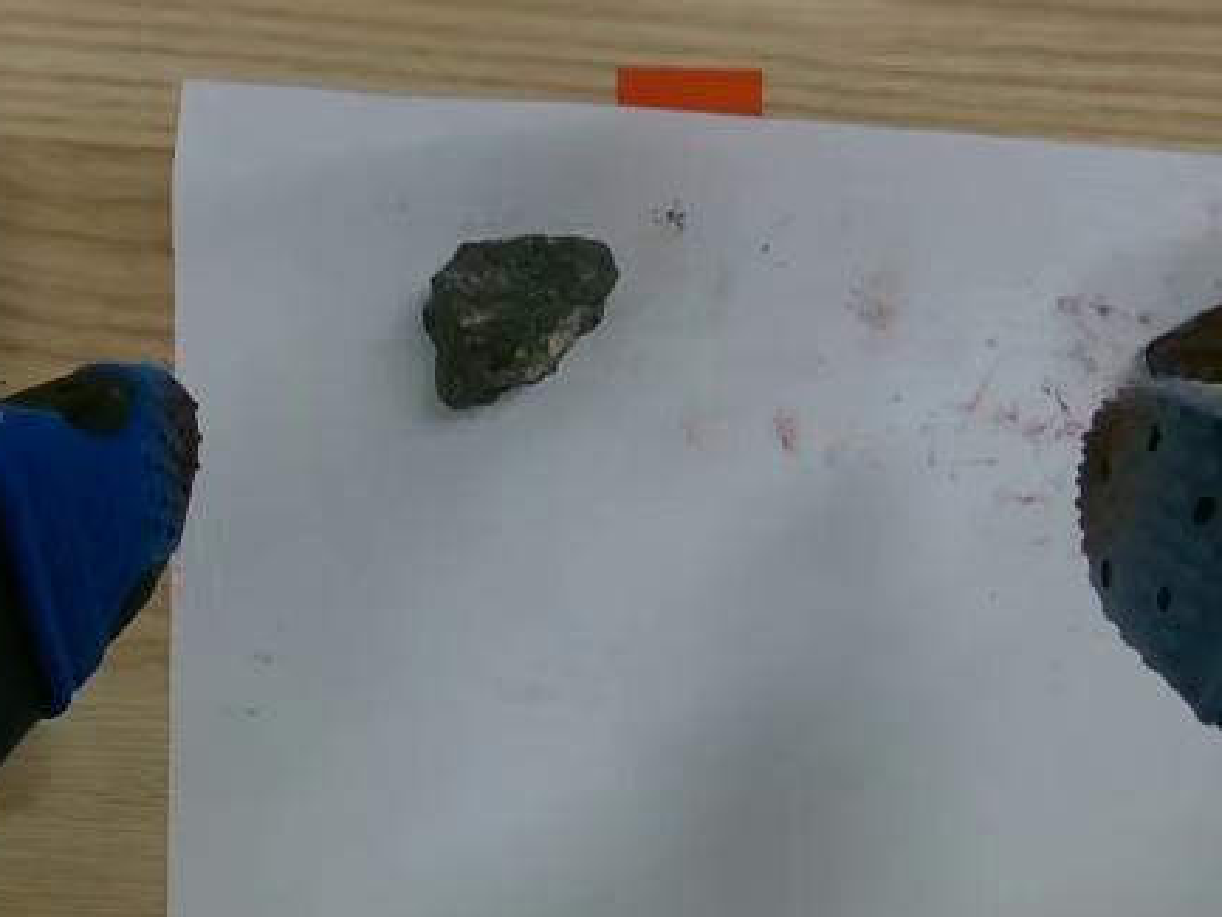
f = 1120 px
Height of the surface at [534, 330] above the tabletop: 1.9 cm
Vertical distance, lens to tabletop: 16.3 cm
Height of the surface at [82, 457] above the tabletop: 7.1 cm
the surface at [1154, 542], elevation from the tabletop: 6.9 cm
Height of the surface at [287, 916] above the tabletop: 0.0 cm
